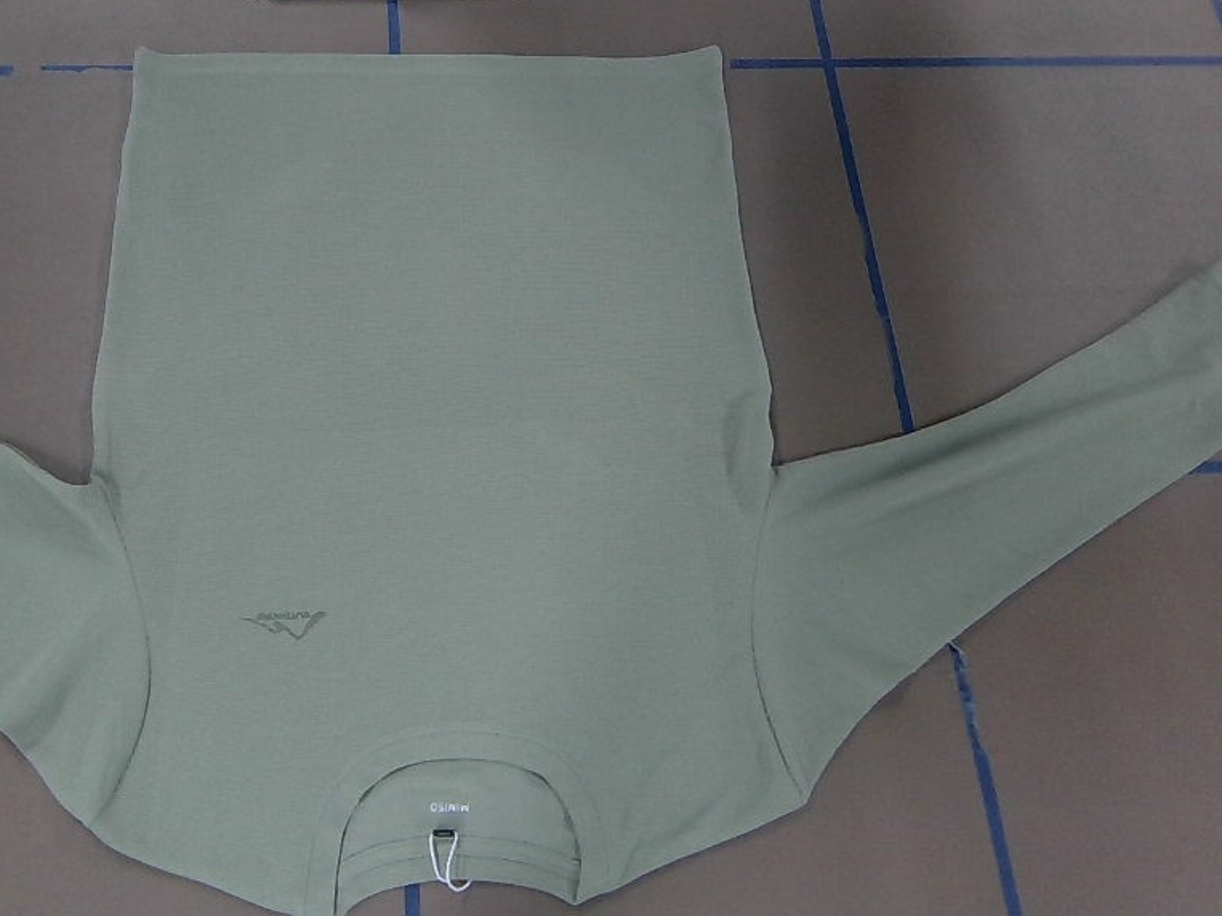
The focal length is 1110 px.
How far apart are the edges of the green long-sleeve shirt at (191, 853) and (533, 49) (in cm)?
70.8
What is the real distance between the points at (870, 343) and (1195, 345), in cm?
27.8
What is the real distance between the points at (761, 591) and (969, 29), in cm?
60.3
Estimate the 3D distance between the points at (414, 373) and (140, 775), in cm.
34.3
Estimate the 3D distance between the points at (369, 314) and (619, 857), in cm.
43.5
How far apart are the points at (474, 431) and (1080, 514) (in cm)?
47.0
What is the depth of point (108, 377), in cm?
85.6
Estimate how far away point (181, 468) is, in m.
0.832
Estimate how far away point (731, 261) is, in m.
0.926
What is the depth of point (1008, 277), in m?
0.938
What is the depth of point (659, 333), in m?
0.897
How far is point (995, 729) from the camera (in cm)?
78.3
